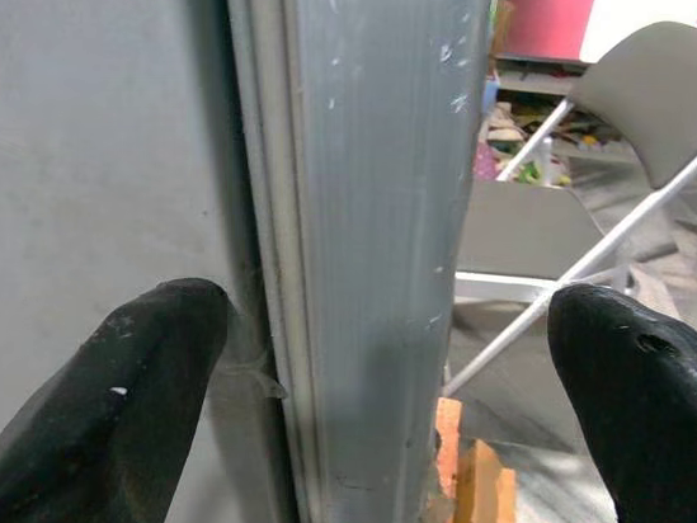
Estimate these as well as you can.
Is the point at (664, 509) more remote from the camera than the point at (293, 362)? (yes/no)

no

Determine the distance from the point at (274, 368) to the point at (0, 99). I need it in cm.

about 7.5 centimeters

How far off is the point at (334, 362) from whoever took this picture, in cm?

about 10.9 centimeters

Could you estimate how far the point at (274, 368) is from the camera, in cm?

about 12.2 centimeters

Depth estimate for the point at (0, 99), please. I need it in cm.

about 8.7 centimeters

